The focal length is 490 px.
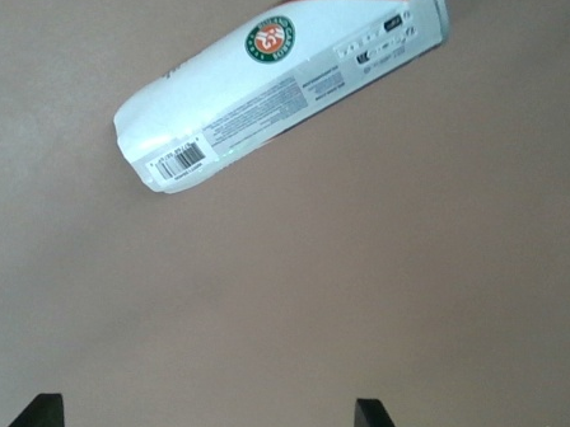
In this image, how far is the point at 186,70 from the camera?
31.2cm

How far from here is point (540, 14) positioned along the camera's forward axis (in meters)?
0.366

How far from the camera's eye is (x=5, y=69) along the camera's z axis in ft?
1.155

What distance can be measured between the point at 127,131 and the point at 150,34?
83 millimetres

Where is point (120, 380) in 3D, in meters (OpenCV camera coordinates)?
(-0.166, 0.169, 0.477)

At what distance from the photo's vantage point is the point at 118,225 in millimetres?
408

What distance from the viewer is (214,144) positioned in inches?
12.27

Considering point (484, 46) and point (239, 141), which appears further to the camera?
point (484, 46)

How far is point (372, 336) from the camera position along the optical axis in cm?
47.1

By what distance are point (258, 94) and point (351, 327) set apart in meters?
0.256

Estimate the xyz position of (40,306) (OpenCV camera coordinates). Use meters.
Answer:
(-0.228, 0.087, 0.436)

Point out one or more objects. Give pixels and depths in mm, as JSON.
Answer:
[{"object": "can", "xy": [281, 64], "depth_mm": 295}]

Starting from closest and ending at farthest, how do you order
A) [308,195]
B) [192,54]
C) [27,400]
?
[192,54] < [308,195] < [27,400]

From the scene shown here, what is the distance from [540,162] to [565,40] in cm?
9.0

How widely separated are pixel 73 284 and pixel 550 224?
1.369 feet

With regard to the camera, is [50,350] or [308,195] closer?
[308,195]

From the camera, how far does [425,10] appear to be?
290 millimetres

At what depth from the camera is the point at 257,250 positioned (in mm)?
427
